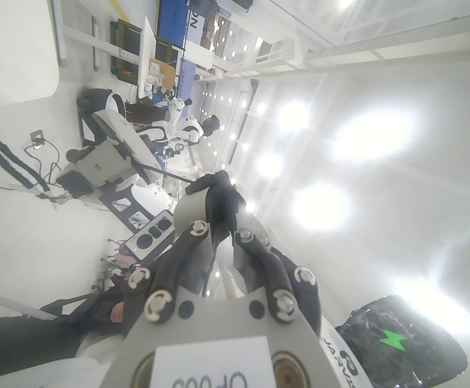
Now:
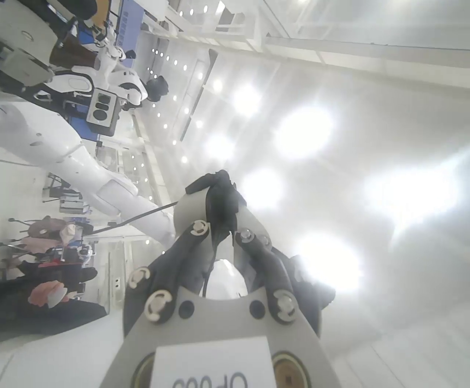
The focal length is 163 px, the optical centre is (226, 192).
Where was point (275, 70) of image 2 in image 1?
[321, 81]
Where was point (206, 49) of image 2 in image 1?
[248, 80]
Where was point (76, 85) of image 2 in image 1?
[154, 135]
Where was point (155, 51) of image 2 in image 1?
[205, 93]
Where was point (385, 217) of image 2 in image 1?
out of view
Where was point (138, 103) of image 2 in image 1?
[196, 141]
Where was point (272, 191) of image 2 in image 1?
[333, 207]
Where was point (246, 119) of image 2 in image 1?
[293, 135]
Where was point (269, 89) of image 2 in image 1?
[316, 101]
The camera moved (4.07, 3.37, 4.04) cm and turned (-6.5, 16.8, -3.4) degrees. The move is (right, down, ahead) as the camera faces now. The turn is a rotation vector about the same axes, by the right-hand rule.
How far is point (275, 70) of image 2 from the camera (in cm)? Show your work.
In image 1: (321, 81)
Lens distortion: small
Corrected for the turn = (321, 81) rotated by (6.5, -16.8, 3.4) degrees = (276, 72)
Disparity in y = 72 - 70 = 2 px, too small to triangulate
Depth by eye ~ 428.8 cm
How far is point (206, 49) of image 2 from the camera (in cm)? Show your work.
In image 1: (248, 80)
Lens distortion: small
Corrected for the turn = (248, 80) rotated by (6.5, -16.8, 3.4) degrees = (207, 51)
Disparity in y = 51 - 49 = 2 px, too small to triangulate
Depth by eye ~ 575.8 cm
